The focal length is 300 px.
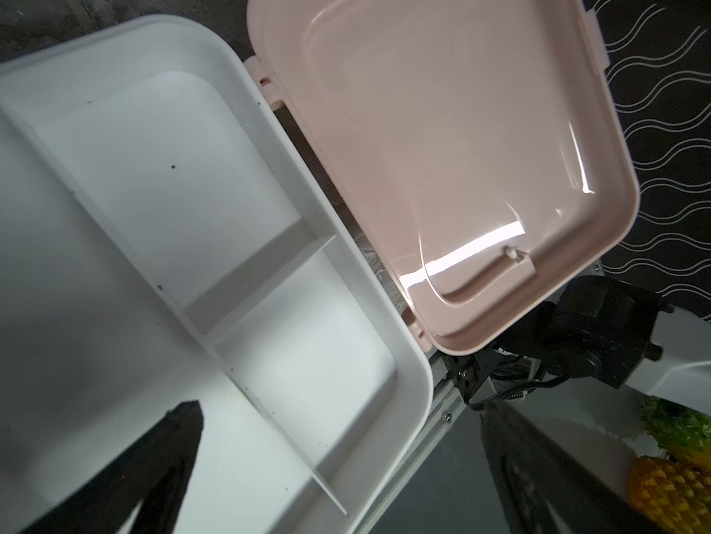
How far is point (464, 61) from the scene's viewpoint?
170 millimetres

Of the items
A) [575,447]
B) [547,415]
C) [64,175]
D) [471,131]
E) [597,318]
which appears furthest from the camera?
[575,447]

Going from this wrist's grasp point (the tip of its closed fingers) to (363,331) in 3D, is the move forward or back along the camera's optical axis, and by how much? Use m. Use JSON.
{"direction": "forward", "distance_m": 0.080}

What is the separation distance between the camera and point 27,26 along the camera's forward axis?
17.9 cm

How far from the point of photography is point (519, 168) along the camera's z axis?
0.618ft

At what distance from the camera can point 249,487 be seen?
0.499 feet

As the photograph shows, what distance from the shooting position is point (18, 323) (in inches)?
4.18

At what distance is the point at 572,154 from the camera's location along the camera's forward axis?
0.618 feet

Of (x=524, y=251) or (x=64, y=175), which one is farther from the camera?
(x=524, y=251)

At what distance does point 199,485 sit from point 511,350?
34.4cm

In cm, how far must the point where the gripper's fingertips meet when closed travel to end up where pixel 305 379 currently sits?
6.8

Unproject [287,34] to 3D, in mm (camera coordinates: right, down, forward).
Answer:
(-32, -102, 134)

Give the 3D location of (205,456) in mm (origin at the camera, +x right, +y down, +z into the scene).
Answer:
(-71, 84, 142)

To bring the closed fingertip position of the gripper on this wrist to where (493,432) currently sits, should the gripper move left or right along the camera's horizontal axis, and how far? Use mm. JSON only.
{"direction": "right", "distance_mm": 46}

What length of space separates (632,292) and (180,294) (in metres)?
0.368

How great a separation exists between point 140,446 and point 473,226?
184mm

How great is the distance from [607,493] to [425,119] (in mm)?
163

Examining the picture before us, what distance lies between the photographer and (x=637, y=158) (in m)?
0.449

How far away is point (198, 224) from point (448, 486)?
1.244 ft

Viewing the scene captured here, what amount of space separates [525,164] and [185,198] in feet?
0.637

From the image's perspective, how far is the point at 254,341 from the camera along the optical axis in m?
0.146

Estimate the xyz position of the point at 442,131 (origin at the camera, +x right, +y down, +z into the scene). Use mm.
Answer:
(51, -75, 175)

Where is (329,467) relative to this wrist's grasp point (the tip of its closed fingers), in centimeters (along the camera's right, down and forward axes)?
(-1.2, 5.7, 7.2)

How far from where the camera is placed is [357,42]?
5.93 inches

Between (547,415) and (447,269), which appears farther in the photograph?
(547,415)

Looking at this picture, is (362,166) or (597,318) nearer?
(362,166)

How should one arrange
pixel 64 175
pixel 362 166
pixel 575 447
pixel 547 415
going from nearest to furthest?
pixel 64 175 → pixel 362 166 → pixel 547 415 → pixel 575 447
